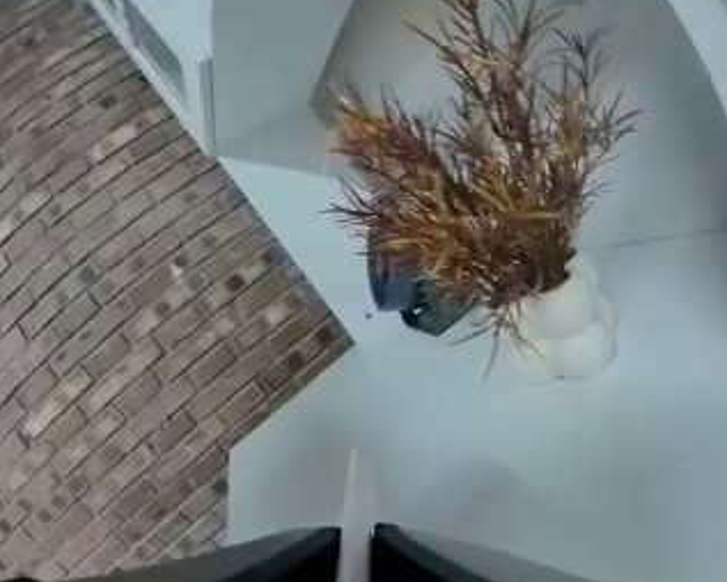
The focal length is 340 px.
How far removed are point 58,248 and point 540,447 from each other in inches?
38.30

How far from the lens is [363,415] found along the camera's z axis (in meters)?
0.43

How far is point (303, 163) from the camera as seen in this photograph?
756mm

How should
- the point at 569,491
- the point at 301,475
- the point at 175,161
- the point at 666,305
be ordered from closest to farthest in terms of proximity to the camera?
the point at 569,491
the point at 666,305
the point at 301,475
the point at 175,161

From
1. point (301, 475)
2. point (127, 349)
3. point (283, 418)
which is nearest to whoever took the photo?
point (301, 475)

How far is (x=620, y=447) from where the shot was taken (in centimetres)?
16.4

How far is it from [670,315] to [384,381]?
1.183ft

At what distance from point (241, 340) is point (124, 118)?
638 millimetres

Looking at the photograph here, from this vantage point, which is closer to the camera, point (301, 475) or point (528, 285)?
point (528, 285)

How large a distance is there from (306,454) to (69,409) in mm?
633

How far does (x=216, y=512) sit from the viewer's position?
2.327ft

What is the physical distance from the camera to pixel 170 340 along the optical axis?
2.420ft

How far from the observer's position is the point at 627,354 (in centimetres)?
22.8

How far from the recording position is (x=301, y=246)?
2.408 ft

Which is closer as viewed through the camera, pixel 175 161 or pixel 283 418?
pixel 283 418

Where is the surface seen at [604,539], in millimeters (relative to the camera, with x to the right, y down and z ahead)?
(122, 117, 123)

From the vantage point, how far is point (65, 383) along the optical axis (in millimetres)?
633

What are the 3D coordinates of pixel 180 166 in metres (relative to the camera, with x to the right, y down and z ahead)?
(-0.438, -0.316, 0.793)

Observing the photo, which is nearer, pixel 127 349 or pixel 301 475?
pixel 301 475

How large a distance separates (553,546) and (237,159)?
787 millimetres

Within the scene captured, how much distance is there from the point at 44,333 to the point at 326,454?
2.416ft

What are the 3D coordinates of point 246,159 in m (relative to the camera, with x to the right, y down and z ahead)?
(-0.241, -0.281, 0.712)

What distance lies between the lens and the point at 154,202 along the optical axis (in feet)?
2.50
